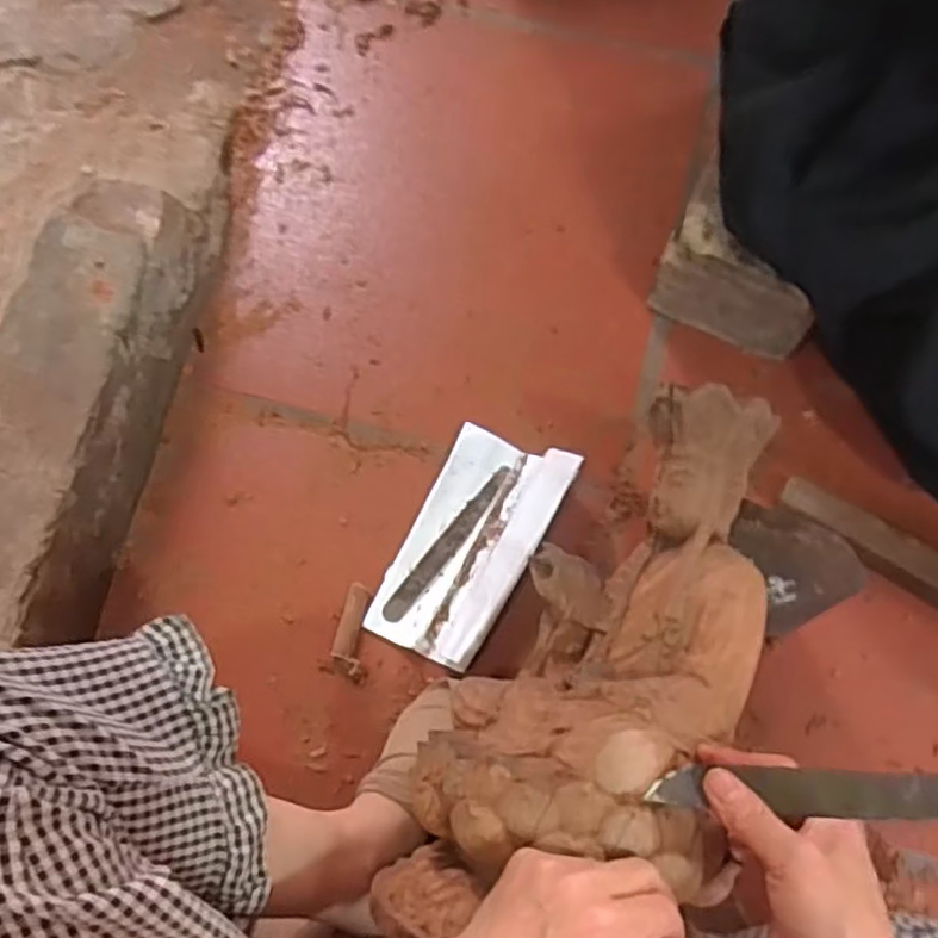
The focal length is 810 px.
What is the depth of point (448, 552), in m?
0.717
